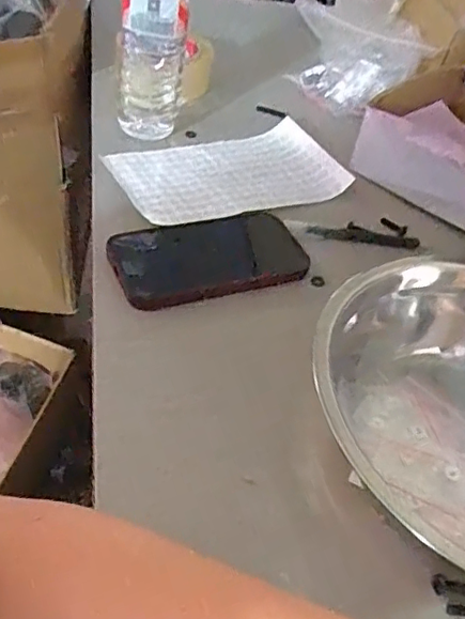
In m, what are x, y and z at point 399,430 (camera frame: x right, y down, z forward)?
(0.114, 0.083, 0.419)

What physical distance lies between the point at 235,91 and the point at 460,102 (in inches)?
11.27

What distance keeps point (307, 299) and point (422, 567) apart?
0.23m

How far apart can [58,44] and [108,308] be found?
0.35 m

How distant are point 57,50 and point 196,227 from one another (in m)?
0.28

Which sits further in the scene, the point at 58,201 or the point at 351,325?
the point at 58,201

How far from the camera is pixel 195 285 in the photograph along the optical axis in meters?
0.49

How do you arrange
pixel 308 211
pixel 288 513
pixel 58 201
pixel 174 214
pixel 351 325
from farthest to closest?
pixel 58 201 → pixel 308 211 → pixel 174 214 → pixel 351 325 → pixel 288 513

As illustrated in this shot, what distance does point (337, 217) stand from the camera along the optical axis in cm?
59.8

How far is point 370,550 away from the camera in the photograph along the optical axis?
1.199ft

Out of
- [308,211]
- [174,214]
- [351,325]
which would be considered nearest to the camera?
[351,325]

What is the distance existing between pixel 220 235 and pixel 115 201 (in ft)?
0.33

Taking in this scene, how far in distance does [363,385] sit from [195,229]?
20.0cm

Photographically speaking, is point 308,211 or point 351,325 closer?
point 351,325

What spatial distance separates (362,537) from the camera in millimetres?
369

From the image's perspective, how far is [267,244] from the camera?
541 millimetres

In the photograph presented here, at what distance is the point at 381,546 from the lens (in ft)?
1.20

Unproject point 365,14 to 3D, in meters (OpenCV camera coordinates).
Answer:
(0.172, -0.385, 0.829)

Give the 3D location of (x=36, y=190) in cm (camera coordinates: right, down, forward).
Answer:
(-24.3, -14.6, 74.2)

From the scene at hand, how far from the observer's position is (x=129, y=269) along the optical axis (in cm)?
48.5

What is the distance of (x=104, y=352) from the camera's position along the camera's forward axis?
429 millimetres

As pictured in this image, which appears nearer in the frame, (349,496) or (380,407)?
(349,496)

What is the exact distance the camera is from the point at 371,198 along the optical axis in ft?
2.03
